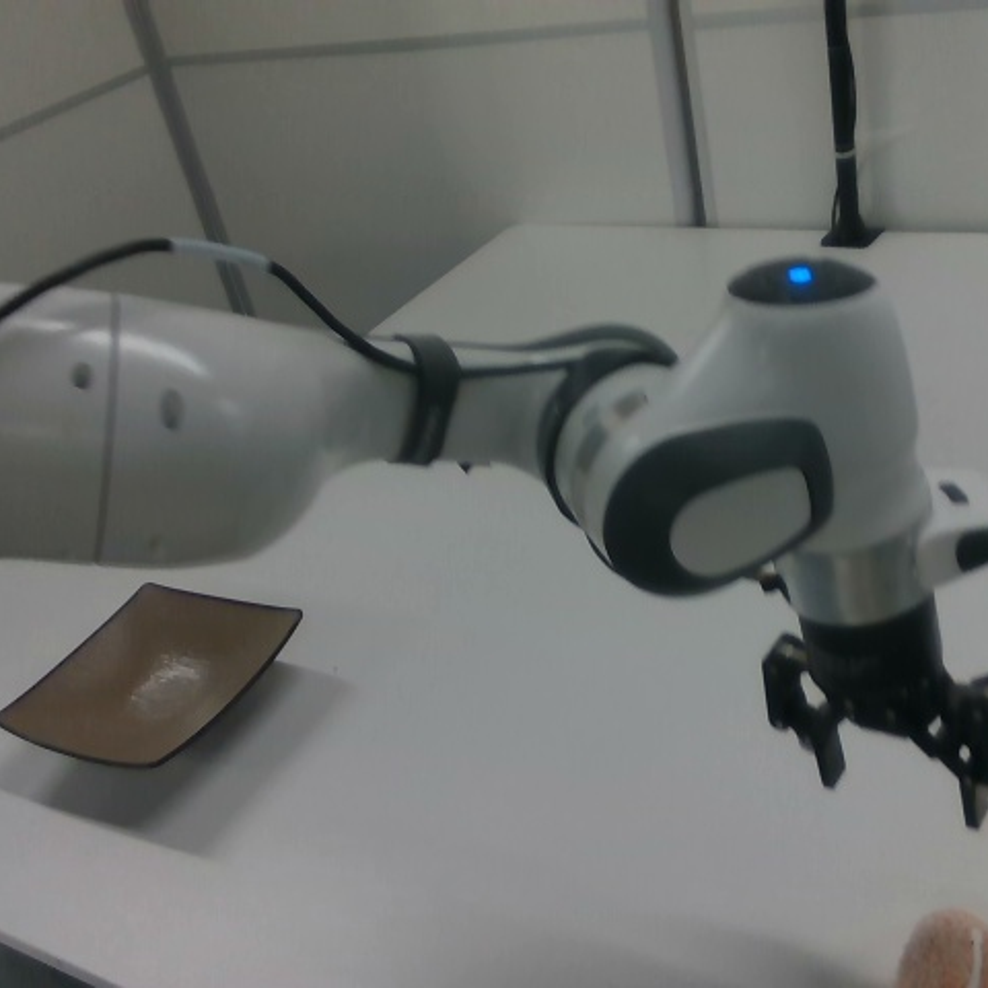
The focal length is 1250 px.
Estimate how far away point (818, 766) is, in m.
0.782
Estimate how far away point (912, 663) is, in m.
0.665
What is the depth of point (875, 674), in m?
0.665
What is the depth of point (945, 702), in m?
0.684
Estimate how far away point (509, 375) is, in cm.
64.4
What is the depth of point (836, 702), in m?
0.717
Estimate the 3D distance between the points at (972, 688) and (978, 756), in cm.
5.1
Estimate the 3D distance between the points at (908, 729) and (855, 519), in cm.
15.6
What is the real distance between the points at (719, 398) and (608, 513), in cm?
7.3
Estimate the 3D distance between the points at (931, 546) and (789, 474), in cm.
10.8
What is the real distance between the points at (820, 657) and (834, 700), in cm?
5.4
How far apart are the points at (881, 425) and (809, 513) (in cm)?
5.5
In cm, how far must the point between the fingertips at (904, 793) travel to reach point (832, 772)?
4.5
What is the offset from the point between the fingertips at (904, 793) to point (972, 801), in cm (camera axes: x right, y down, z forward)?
2.7, -0.7, -4.7
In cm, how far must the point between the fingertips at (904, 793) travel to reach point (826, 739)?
5.6
